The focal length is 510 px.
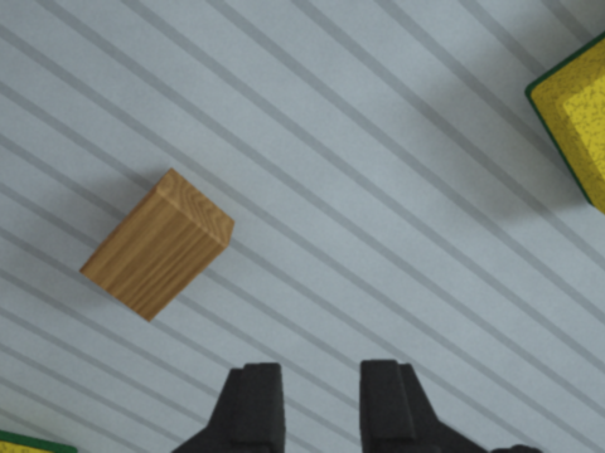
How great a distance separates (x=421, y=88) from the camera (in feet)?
0.71

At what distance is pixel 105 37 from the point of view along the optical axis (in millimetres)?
207

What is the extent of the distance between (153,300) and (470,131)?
16.0 cm

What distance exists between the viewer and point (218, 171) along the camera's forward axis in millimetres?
231

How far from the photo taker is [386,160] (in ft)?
0.75

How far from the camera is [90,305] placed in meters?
0.26

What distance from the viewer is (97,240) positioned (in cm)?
24.5

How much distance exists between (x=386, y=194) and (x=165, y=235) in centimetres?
10.1

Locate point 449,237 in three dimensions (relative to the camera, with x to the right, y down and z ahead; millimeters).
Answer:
(72, 5, 246)

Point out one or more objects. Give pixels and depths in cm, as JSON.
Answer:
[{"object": "block", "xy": [160, 246], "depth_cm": 21.5}]

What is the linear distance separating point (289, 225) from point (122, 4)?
117 millimetres

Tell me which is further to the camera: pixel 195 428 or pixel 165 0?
pixel 195 428

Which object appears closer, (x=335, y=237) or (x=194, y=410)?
(x=335, y=237)

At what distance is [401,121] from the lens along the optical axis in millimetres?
222

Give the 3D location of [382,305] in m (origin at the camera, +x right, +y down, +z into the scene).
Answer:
(0.041, 0.041, 0.262)

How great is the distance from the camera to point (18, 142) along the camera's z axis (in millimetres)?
225

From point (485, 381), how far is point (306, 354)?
0.10 meters
